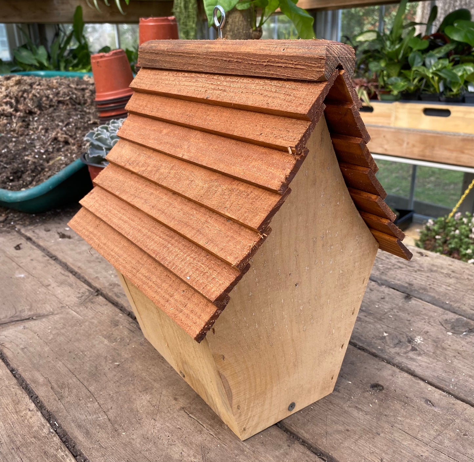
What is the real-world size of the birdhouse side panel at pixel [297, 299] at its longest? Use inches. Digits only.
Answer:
9.5
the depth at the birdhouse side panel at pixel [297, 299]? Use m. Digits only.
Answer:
0.541
